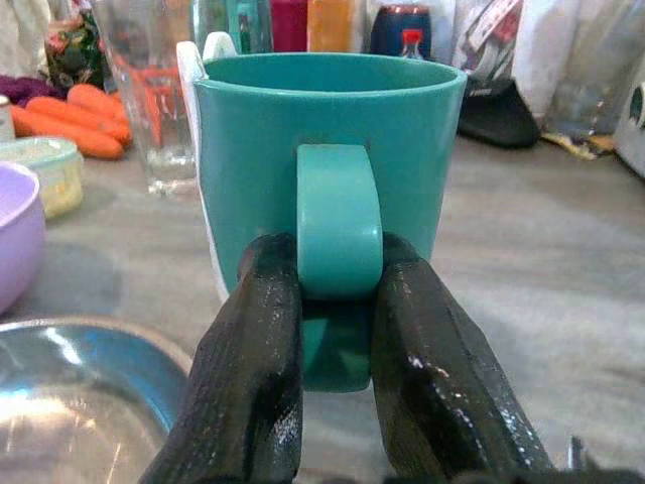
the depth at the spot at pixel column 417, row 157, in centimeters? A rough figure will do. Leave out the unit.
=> 10
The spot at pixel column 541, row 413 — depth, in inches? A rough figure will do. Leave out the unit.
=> 7
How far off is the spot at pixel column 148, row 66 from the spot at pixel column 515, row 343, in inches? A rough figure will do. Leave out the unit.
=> 11
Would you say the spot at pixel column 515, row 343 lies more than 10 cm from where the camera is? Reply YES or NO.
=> YES
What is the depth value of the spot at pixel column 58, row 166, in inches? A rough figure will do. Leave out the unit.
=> 12
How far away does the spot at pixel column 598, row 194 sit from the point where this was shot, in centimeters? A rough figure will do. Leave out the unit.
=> 35
